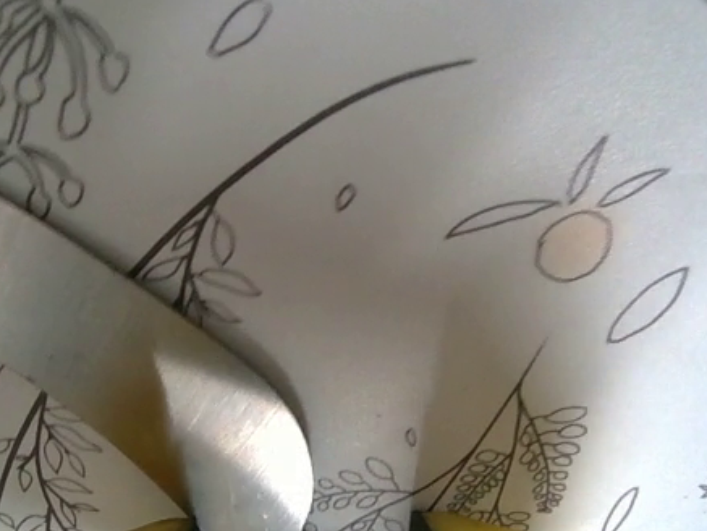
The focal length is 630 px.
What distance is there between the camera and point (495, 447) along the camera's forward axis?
0.084 metres

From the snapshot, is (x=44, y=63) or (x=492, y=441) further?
(x=492, y=441)

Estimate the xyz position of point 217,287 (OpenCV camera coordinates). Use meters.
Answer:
(-0.016, 0.003, 0.072)

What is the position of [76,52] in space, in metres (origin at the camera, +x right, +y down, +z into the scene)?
(-0.027, -0.021, 0.060)

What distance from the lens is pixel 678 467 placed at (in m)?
0.086

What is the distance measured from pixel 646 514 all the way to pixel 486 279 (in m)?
0.046

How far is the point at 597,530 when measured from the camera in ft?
0.298

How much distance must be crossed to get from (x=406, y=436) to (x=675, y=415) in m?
0.034

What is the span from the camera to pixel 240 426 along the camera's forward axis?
0.264ft

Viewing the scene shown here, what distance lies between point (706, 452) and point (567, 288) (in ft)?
0.109

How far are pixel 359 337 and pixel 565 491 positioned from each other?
38mm

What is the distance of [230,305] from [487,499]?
0.046 meters

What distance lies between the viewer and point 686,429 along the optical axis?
8.3 centimetres

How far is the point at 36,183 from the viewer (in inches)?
2.59

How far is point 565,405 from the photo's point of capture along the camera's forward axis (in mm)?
81

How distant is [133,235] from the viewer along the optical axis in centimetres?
6.9

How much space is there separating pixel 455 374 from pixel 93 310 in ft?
0.146

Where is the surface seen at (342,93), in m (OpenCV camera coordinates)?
(-0.001, -0.017, 0.063)

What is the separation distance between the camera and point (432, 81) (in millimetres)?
63
